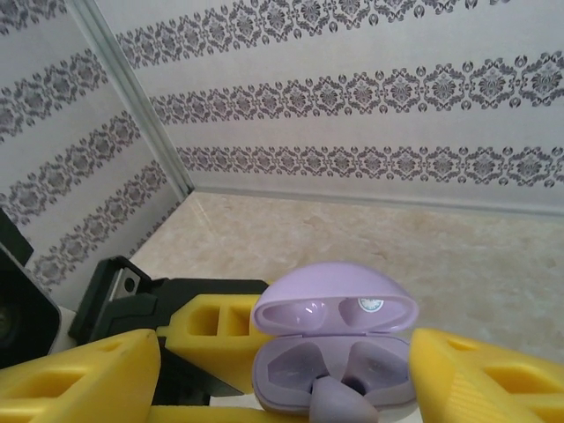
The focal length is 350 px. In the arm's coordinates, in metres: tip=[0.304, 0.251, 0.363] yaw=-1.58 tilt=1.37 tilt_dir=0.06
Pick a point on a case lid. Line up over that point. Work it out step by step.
Case lid: at (331, 297)
Going straight down, the gripper lands at: (293, 362)
Error right in the image ≈ 0.015 m
Error up in the image ≈ 0.008 m
Image right, in the arm's axes = (cos(yaw), sin(yaw)) = (cos(-1.58), sin(-1.58)) = (-0.009, -1.000)
Image up, in the arm's axes = (-sin(yaw), cos(yaw)) = (1.000, -0.009)
Move = error right × image right + error up × image up = 0.015 × (-0.009, -1.000) + 0.008 × (1.000, -0.009) = (0.008, -0.015) m
Target = tip + move = (0.304, 0.251) + (0.008, -0.015) = (0.312, 0.236) m
Distance to move = √(0.008² + (-0.015)²) = 0.017 m
Lined up to begin with (within 0.02 m)? 0.017 < 0.02, so yes
